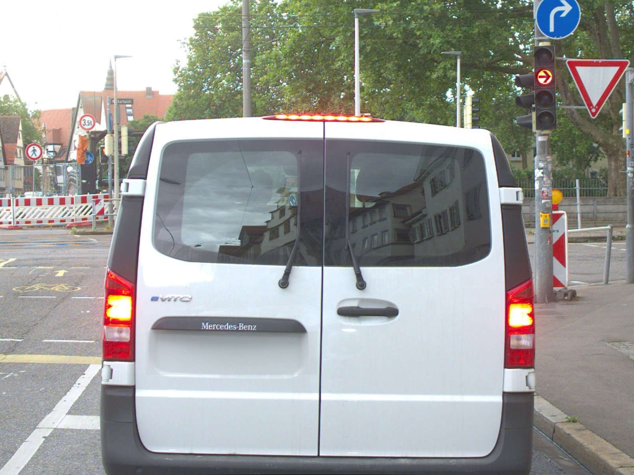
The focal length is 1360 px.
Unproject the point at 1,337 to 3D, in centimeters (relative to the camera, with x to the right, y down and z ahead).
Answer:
(-317, 100, 1360)

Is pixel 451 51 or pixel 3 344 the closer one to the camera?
pixel 3 344

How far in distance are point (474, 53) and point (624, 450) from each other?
41365 millimetres

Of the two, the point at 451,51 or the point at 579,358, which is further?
the point at 451,51

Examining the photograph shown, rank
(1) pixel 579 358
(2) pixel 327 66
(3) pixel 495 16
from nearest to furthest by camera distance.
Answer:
(1) pixel 579 358 < (3) pixel 495 16 < (2) pixel 327 66

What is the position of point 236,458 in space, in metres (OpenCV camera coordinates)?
(-0.32, 0.88, 5.46)

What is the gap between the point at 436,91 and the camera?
49.5m

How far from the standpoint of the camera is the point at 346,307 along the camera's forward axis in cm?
544

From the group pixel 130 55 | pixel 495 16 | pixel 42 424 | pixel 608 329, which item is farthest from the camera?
pixel 495 16

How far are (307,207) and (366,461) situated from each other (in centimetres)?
105

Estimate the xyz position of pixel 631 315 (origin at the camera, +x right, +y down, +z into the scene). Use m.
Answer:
(3.70, 0.91, 16.01)

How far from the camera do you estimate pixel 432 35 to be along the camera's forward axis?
44.5 metres

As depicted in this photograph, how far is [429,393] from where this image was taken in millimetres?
5463

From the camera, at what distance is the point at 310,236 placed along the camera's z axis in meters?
5.51

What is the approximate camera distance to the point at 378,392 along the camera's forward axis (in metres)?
5.44

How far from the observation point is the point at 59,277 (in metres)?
21.6

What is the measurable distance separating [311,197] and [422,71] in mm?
45368

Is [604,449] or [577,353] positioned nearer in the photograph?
[604,449]

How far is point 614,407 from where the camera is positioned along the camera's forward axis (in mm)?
9465

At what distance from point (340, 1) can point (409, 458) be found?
40.4 metres

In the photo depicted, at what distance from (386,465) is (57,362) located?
270 inches

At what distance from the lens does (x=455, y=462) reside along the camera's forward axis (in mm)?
5509

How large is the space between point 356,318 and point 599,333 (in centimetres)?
939
